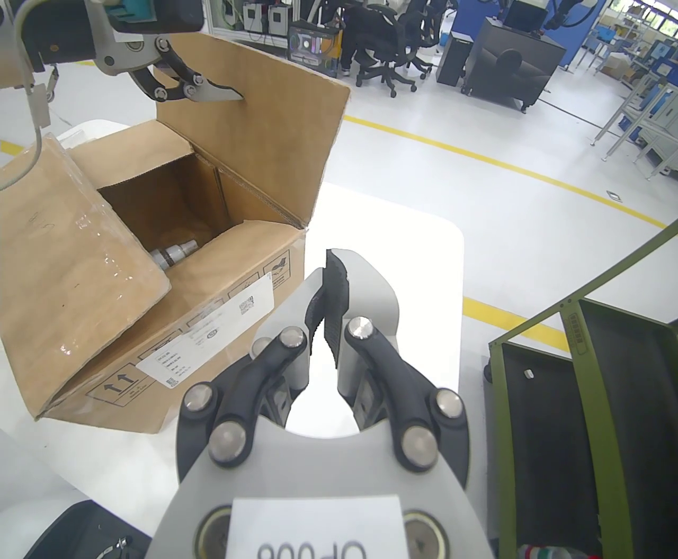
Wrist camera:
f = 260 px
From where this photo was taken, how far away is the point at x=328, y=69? About 2.41 m from the camera.
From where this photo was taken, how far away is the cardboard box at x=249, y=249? About 0.25 m from the camera.
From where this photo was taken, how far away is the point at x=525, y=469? About 0.69 m from the camera.
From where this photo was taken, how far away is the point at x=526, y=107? About 2.58 m from the camera.
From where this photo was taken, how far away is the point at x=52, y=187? About 0.25 m from the camera.
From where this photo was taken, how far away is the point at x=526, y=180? About 1.80 m from the camera.
